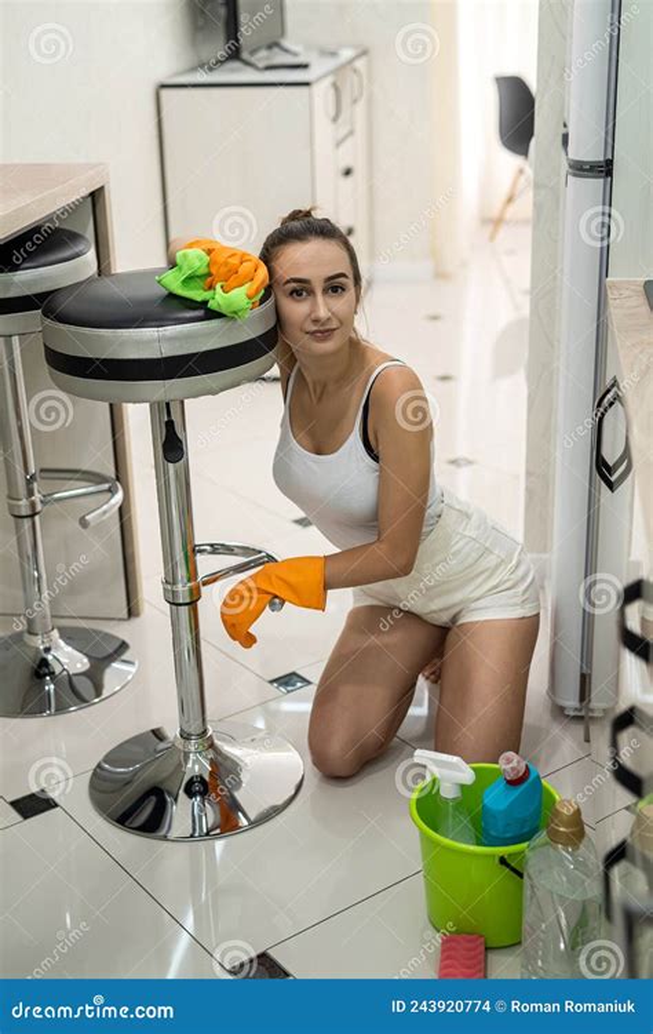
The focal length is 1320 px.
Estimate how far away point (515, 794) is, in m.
1.882
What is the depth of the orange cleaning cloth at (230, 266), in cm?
192.3
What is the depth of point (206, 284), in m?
1.916
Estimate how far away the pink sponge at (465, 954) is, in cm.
188.6
